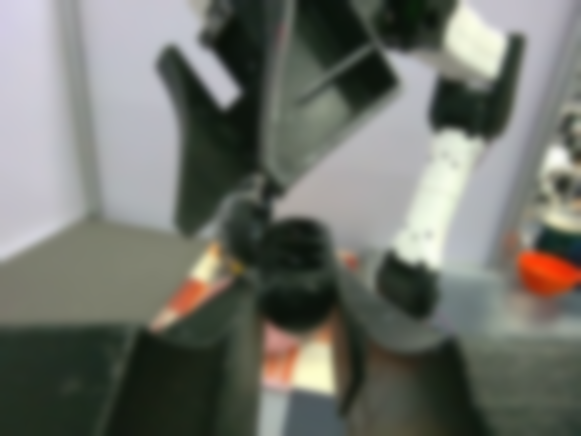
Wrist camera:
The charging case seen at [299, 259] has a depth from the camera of 11 cm.
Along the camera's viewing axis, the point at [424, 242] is 49 cm out.
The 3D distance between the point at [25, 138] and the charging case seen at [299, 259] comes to 85 cm.
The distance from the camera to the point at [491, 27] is 66 cm.
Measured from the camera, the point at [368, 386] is 8 cm away.
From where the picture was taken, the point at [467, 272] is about 80 cm away.
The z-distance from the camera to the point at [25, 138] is 73 cm.
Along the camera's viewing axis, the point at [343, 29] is 15 cm out.
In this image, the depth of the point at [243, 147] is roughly 23 cm.
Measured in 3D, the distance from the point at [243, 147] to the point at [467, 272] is 73 cm.
